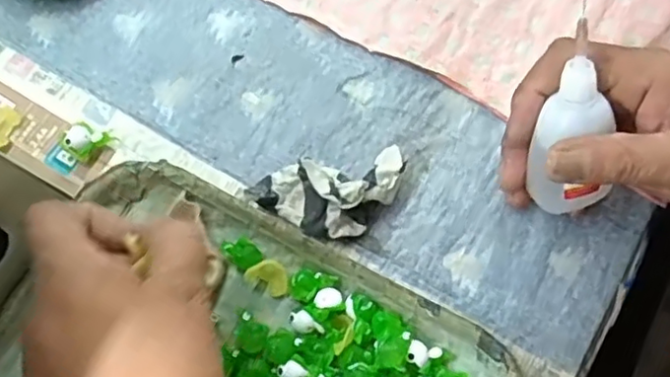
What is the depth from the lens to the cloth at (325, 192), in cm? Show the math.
Edges: (246, 193), (405, 170)
Actual span across the view ≈ 8.9 cm
Apparent span = √((405 - 246)² + (193 - 170)²) = 161 px
Focal length ≈ 630 px
Distance = focal length × actual span / apparent span = 630 × 8.9 / 161 = 34.8 cm
